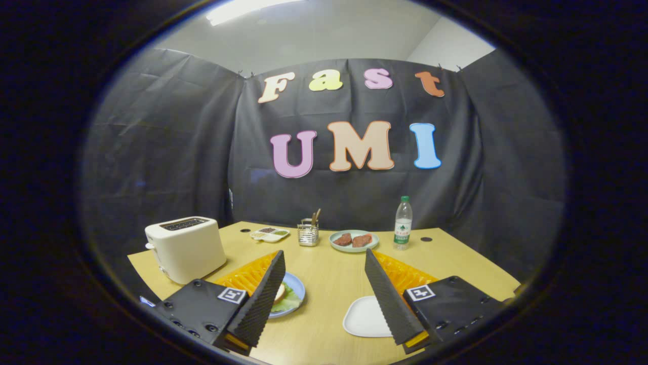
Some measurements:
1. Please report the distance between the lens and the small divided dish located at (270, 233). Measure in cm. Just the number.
77.3
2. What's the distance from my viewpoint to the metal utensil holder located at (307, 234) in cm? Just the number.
69.0
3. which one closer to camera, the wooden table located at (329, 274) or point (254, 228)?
wooden table located at (329, 274)
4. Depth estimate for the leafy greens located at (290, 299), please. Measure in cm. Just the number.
29.0
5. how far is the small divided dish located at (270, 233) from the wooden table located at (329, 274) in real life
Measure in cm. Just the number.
44.1
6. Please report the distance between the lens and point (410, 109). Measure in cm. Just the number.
88.9
